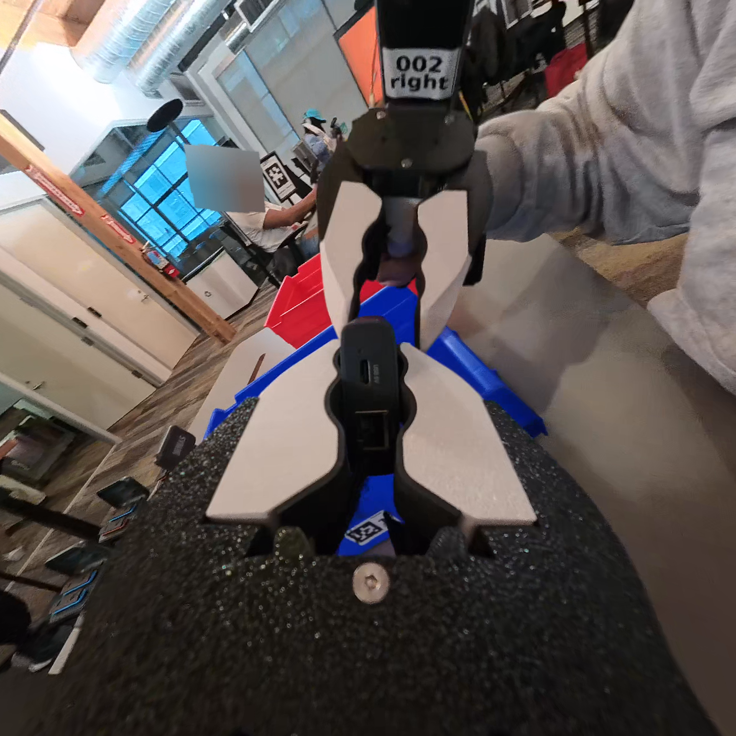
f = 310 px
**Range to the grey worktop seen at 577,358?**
27.6 centimeters.

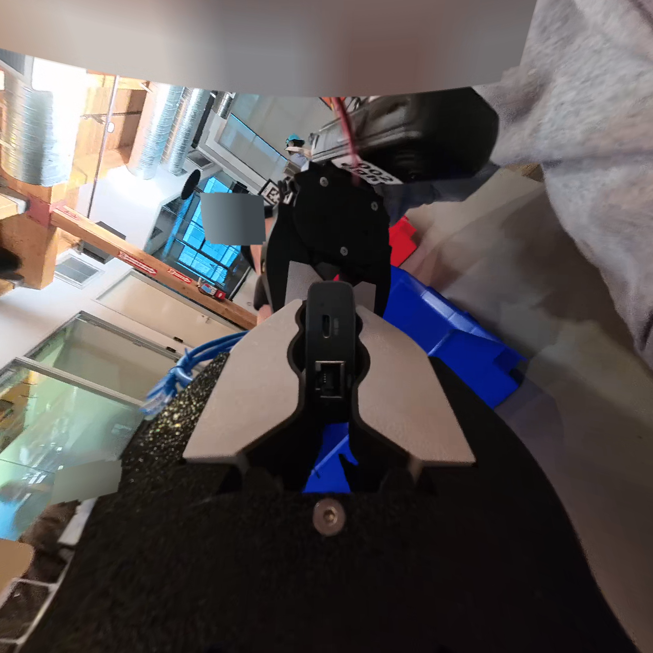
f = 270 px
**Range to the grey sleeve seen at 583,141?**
11.1 centimeters.

